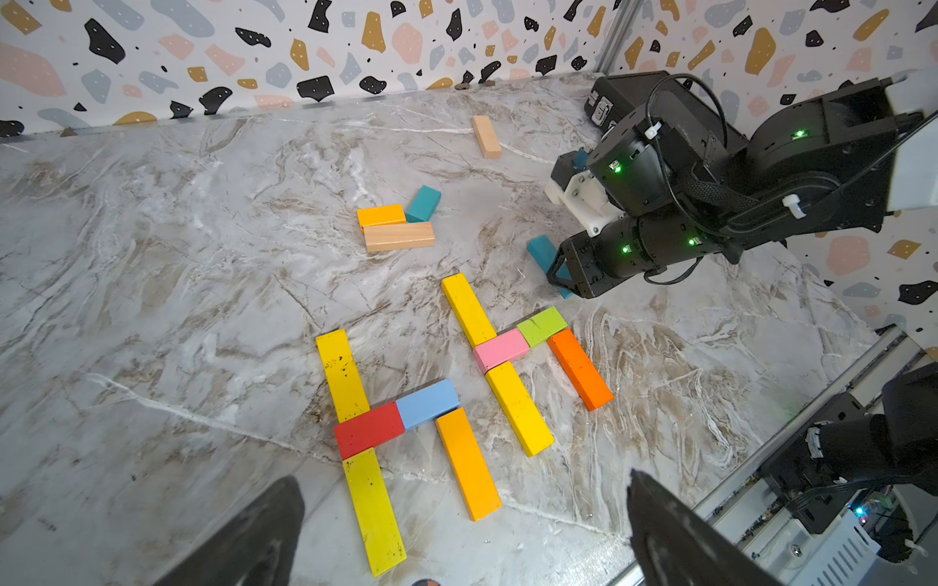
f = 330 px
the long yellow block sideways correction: right 0.4 cm
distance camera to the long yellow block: 38.8 cm
